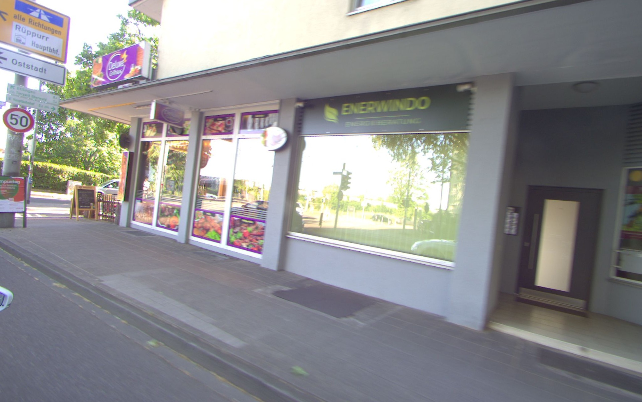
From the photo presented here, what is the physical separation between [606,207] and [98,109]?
12.1 m

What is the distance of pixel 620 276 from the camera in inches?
224

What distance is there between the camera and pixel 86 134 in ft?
108

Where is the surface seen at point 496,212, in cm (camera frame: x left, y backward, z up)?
(-219, -415, -3)

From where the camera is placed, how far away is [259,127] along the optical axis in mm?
6896

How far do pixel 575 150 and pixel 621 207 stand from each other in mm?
1153

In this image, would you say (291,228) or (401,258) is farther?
(291,228)

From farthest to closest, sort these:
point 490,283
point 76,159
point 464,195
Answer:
point 76,159
point 464,195
point 490,283

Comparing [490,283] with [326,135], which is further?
[326,135]

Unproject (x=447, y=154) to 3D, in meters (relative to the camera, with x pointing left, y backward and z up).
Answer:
(-1.99, -5.26, 0.85)

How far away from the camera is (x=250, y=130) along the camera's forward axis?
7030 millimetres

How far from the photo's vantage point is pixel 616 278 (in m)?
5.50

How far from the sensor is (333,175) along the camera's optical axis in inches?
254

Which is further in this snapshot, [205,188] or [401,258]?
[205,188]

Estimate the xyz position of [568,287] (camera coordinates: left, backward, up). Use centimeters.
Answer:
(-444, -595, -135)

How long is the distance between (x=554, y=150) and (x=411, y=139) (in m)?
2.80

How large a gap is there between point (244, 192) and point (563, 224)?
9698mm

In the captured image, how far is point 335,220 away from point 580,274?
4.45 metres

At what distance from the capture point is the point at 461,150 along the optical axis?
5.13m

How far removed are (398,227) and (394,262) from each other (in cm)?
78

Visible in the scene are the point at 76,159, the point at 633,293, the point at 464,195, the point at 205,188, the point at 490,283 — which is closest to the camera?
the point at 490,283

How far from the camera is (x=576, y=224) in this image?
5.92 metres

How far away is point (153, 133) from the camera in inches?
368
